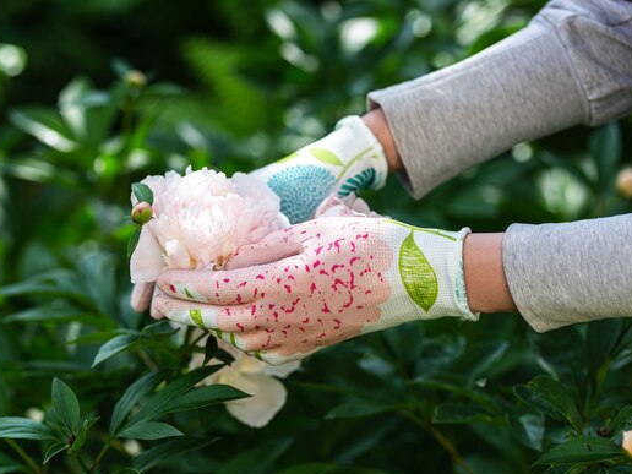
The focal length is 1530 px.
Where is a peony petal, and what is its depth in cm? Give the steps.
Location: (259, 399)
Endpoints: (225, 382), (279, 408)
Span in the image = sqrt((279 - 225)^2 + (408 - 382)^2) = 60 px
Actual span: about 4.3 cm
Depth = focal length * actual span / span in the image = 1530 * 4.3 / 60 = 109.7 cm
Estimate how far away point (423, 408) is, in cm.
114.5
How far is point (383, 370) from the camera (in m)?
1.196
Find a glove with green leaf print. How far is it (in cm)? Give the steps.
Location: (322, 285)
Endpoints: (153, 310), (462, 263)
Span in the image = sqrt((462 - 153)^2 + (310 - 263)^2) = 313 px
Actual span: about 20.0 cm
Depth = focal length * actual span / span in the image = 1530 * 20.0 / 313 = 97.8 cm
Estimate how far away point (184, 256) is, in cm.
100.3
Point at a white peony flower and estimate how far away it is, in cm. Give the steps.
Location: (202, 221)
Endpoints: (132, 254), (274, 194)
Span in the image = sqrt((274 - 132)^2 + (254 - 194)^2) = 154 px
Actual span: about 10.2 cm
Depth = focal length * actual span / span in the image = 1530 * 10.2 / 154 = 101.3 cm
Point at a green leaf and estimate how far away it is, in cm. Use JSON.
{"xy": [1, 430], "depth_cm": 100.9}
